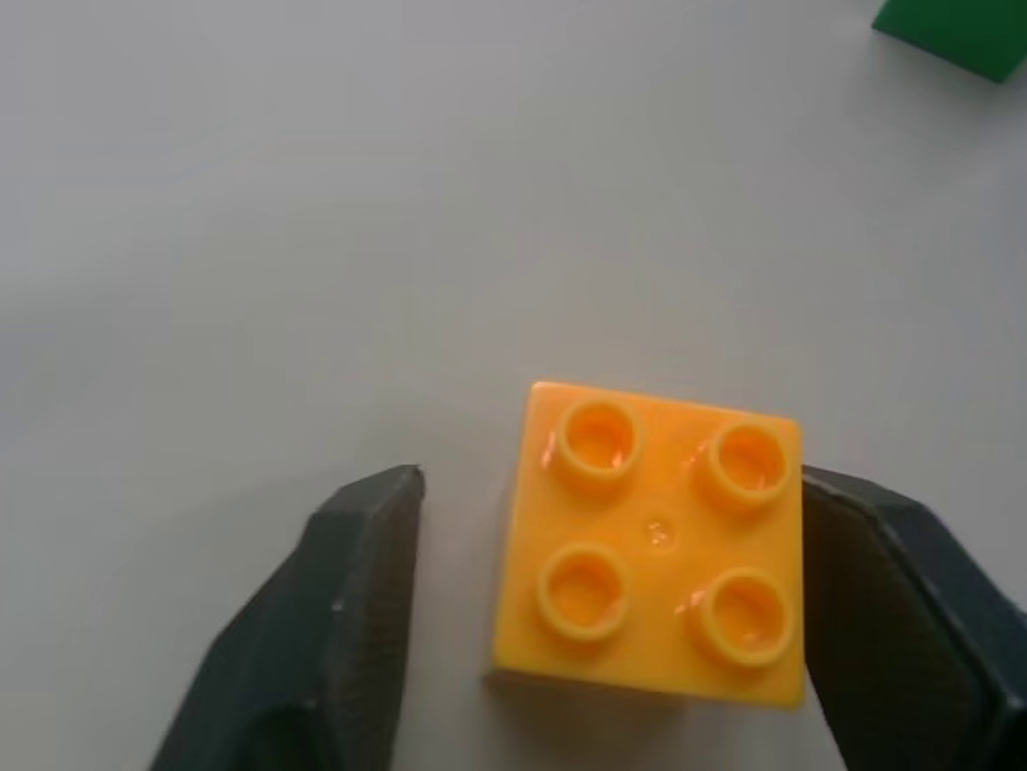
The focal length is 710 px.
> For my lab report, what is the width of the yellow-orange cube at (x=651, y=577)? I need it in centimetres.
Maybe 3.3 centimetres.
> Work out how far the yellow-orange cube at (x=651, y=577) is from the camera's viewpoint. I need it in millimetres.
Looks like 77 millimetres.
